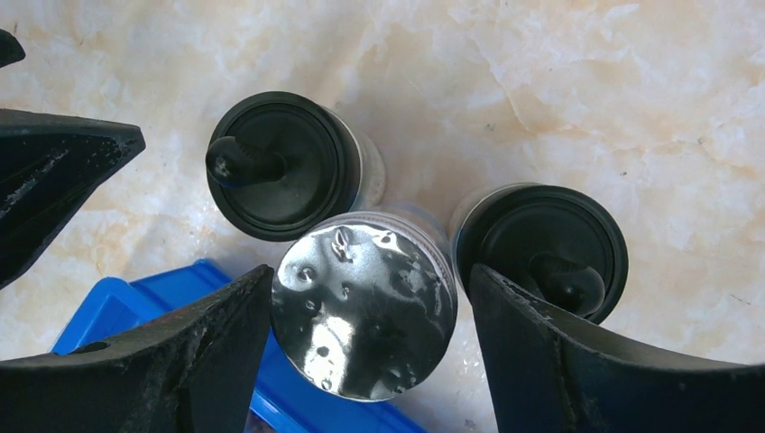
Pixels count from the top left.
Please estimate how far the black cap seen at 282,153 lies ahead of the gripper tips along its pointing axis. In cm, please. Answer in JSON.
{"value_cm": 4.0}
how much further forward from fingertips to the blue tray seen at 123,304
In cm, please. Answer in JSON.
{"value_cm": 1.9}
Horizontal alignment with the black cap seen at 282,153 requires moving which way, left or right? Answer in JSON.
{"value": "left"}
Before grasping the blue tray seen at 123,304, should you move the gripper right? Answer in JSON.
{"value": false}
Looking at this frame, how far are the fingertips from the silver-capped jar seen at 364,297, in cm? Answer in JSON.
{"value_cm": 3.5}
